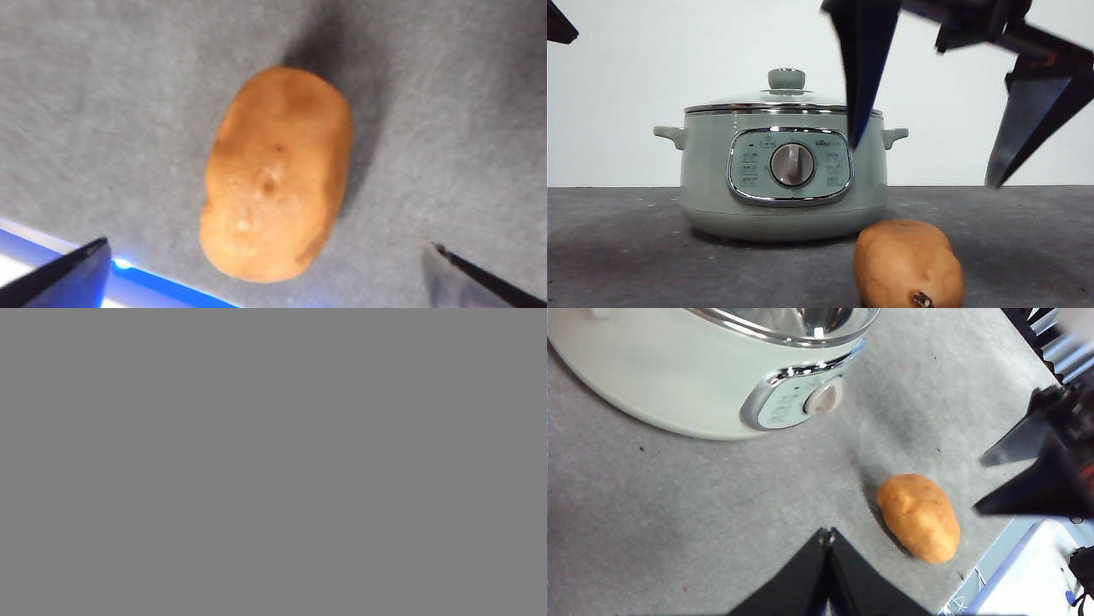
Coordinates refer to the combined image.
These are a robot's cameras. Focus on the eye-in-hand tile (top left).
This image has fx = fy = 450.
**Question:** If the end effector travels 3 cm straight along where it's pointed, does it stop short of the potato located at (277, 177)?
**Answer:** Yep

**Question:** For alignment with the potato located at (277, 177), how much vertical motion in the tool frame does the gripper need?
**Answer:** Up by 1.0 cm

